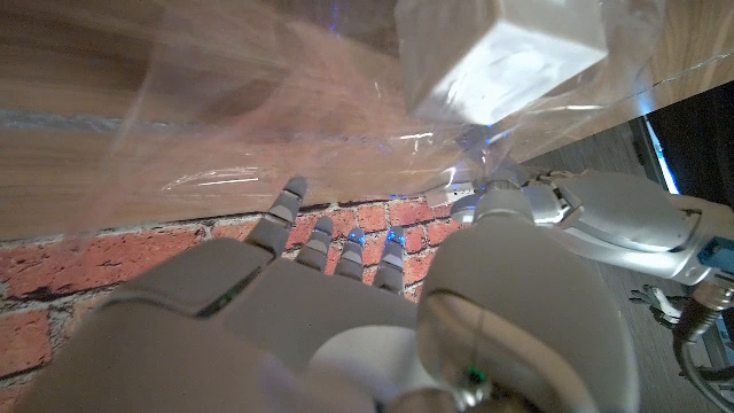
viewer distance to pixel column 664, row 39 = 18.8 centimetres
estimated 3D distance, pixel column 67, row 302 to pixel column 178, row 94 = 35.5 centimetres
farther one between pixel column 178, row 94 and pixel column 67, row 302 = pixel column 67, row 302
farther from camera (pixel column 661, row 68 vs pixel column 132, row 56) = pixel column 661, row 68
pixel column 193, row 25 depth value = 9.5 centimetres
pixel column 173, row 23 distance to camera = 9.2 centimetres
